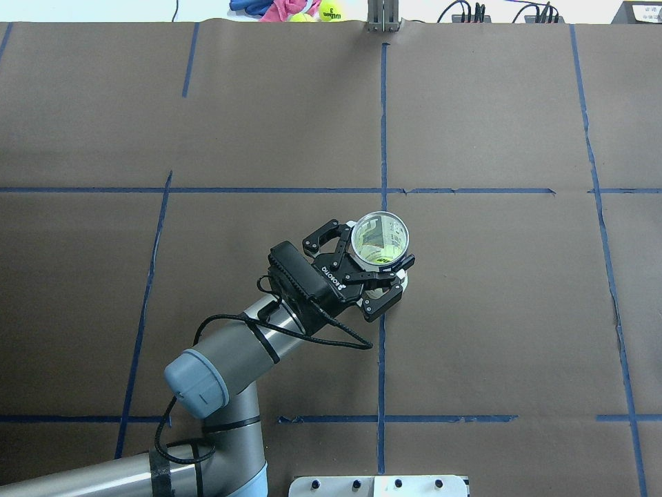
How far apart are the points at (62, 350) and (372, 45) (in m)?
0.808
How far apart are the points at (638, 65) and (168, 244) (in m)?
0.997
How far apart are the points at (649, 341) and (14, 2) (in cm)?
161.1
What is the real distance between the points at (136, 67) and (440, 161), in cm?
65.1
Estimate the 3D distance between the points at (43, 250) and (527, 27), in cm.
103.9
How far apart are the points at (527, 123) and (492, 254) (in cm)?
28.7
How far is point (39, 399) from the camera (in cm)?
75.9
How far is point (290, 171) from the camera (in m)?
0.909
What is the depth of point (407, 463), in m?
0.735
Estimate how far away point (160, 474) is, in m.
0.567
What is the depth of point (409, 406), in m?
0.763
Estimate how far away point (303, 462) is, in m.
0.733
